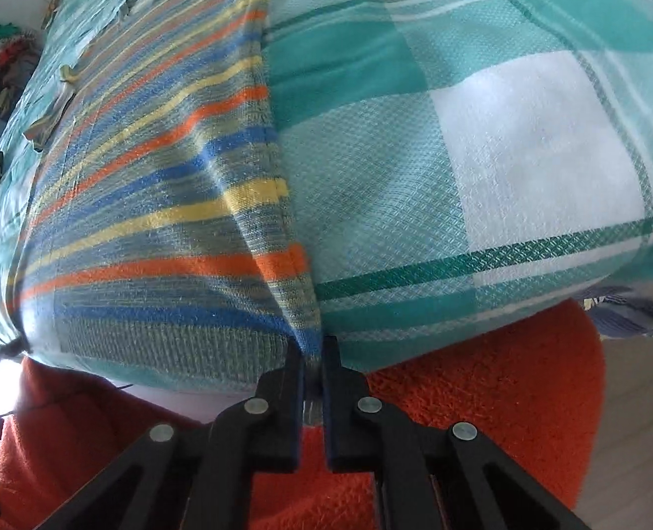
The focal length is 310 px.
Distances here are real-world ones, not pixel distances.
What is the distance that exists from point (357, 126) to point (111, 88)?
27.3 centimetres

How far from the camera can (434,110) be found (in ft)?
0.36

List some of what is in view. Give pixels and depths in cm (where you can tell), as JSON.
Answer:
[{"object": "fuzzy orange rug", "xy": [480, 413]}, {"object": "coarse woven striped cloth", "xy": [167, 185], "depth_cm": 15.0}, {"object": "smoother checked bedcover", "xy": [480, 135], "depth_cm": 10.0}]

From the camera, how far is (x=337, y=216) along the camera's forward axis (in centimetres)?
11.6

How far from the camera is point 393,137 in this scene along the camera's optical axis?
114 mm

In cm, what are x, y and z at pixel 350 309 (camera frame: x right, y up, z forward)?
(0.9, -1.6, 11.1)

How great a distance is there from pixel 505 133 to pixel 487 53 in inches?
1.94

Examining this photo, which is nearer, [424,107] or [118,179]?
[424,107]

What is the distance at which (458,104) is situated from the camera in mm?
106

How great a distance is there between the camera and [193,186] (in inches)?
5.63

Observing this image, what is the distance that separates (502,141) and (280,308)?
11.0 centimetres

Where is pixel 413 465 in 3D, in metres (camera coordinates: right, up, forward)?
(0.020, -0.044, 0.055)

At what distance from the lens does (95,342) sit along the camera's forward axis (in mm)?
160

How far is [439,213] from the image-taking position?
0.10 m

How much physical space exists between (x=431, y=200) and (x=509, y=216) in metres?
0.03

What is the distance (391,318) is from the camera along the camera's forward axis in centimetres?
10.6

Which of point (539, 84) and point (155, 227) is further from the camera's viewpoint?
point (155, 227)

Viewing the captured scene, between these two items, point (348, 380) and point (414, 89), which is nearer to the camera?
point (348, 380)
